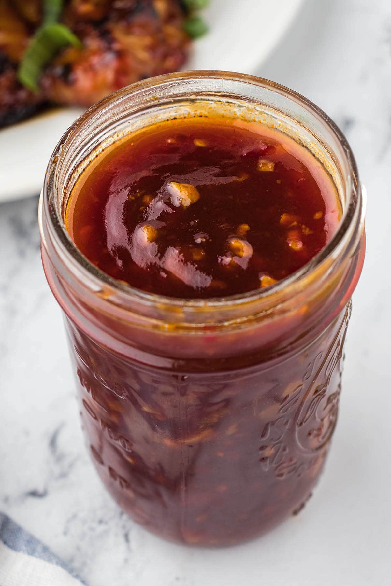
the jar rim seen at column 212, row 302 camera distance = 29.0 cm
direct distance the green herb leaf seen at column 43, row 52–the jar rim seen at column 212, row 302 = 25.9 cm
pixel column 146, row 481 observed depth = 36.9 cm
pixel column 182, row 474 depth value = 35.5 cm
the green herb leaf seen at column 43, row 52 distance from viewpoint = 51.6 cm
